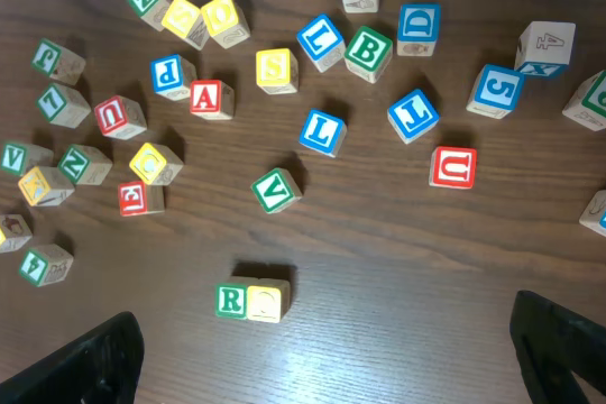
Q: sideways move needed to align with the pale yellow-faced cube seen at <5, 233>? (Unit: centimetres) Number only. Use signs: + is right.
A: -32.2
Q: In the image from the wrist camera, what shift lines the gripper up on the green block seen at <370, 45>? (Unit: centimetres) Number only. Positive means right and down.
A: 4.4, -6.3
Q: Estimate the camera's range to the pale yellow-faced cube seen at <5, 233>. (Unit: centimetres) Number only.
A: 37.4
Q: In the direction the gripper is pointing, how far off is the green block seen at <370, 45>? (Unit: centimetres) Number only.
A: 24.7
